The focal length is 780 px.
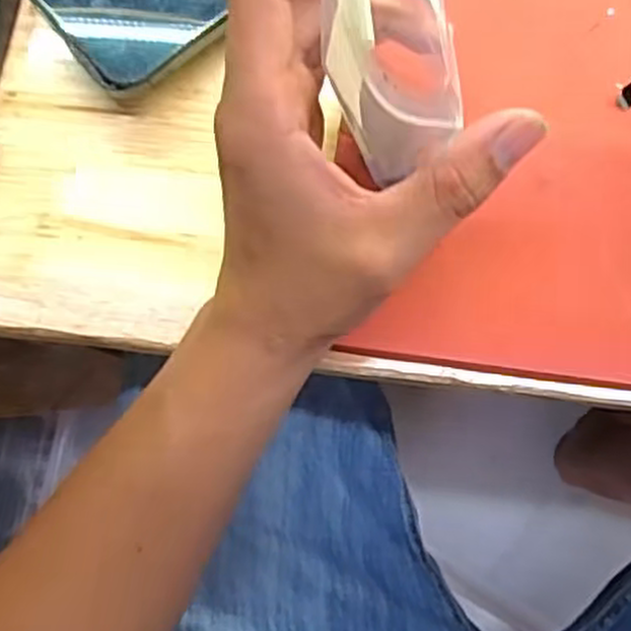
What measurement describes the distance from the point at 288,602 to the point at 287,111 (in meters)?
0.285

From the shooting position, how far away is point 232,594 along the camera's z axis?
1.359ft

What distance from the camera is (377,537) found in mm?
459

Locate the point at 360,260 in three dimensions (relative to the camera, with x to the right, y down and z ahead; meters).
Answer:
(0.014, -0.017, 0.232)

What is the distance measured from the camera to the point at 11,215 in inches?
13.40

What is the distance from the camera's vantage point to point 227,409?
10.81 inches

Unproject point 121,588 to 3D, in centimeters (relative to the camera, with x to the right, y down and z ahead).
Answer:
(-6.3, 8.9, 28.3)

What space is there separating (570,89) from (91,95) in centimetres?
20.8

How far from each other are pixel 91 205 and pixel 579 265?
20.4 cm

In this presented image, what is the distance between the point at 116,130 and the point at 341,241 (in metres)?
0.154

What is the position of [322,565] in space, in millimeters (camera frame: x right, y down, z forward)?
(6, 127, 428)

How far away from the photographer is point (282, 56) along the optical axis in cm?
22.3

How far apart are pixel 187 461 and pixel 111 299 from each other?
0.278ft

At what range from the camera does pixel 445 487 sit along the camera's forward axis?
99.4 cm

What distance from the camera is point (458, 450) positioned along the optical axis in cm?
98.6

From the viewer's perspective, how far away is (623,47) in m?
0.314

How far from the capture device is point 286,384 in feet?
0.932

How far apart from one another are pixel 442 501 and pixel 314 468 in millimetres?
600
